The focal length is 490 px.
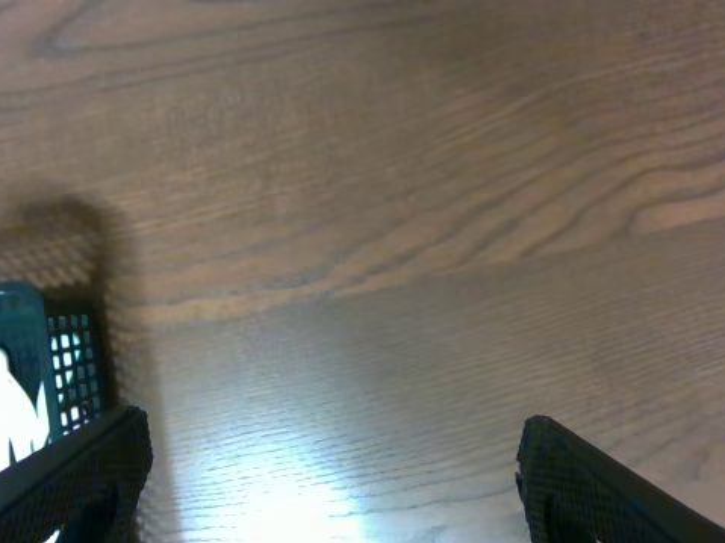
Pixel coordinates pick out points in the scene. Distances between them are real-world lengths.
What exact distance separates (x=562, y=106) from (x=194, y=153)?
27.8cm

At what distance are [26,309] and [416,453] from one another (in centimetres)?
31.7

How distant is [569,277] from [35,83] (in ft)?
1.454

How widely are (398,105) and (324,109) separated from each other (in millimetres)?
56

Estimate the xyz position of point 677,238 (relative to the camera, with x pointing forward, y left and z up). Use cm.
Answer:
(36.3, -22.3, 2.4)

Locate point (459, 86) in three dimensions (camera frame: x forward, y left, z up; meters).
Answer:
(0.369, -0.071, 0.137)

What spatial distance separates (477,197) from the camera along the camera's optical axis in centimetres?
36.7

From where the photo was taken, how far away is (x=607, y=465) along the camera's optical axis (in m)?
0.074

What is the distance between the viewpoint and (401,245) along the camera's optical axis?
1.207 feet

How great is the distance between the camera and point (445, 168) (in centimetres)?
36.8

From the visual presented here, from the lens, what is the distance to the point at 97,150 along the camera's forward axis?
0.376 m

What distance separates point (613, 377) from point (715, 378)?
0.225 feet

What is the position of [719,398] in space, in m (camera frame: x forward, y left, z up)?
(0.360, -0.250, -0.089)

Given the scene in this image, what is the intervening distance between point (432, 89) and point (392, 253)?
0.126 m

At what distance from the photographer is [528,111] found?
0.367 m

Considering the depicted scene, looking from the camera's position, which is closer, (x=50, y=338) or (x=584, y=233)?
(x=50, y=338)

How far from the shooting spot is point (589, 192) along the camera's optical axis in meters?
0.365

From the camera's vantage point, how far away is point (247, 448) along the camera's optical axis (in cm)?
36.8

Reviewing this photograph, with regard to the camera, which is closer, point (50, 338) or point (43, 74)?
point (50, 338)

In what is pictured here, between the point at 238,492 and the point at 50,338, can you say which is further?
the point at 238,492

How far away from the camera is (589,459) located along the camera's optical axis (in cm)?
7.5
